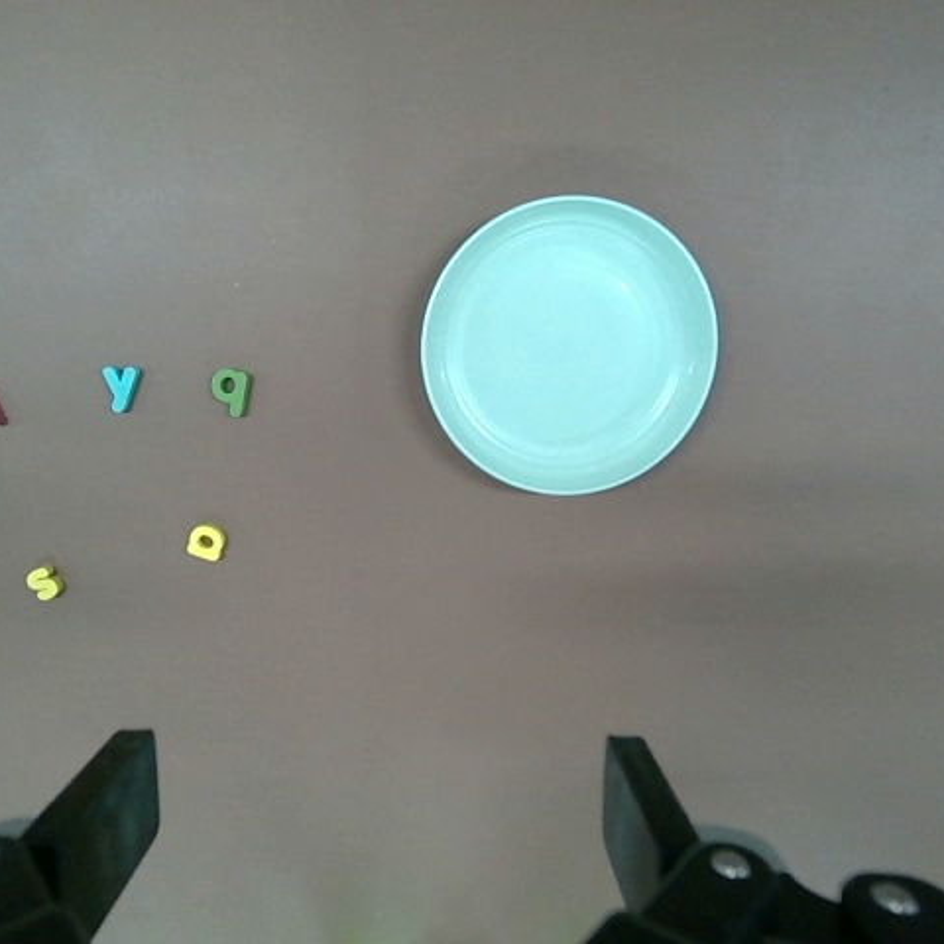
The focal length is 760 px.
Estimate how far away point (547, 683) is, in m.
0.590
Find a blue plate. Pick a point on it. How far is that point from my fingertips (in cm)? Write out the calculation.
Where the fingertips would meet: pixel (387, 752), depth ≈ 16.4 cm
Blue plate: pixel (571, 323), depth ≈ 52.6 cm
Ahead = object depth − fingertip depth = 52.6 − 16.4 = 36.2 cm
Right of the fingertips ≈ 10.3 cm
Down from the fingertips ≈ -16.5 cm
Total distance = √(ahead² + right² + down²) = √(36.2² + 10.3² + (-16.5)²) = 41.1 cm
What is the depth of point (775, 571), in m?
0.567
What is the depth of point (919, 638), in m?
0.576
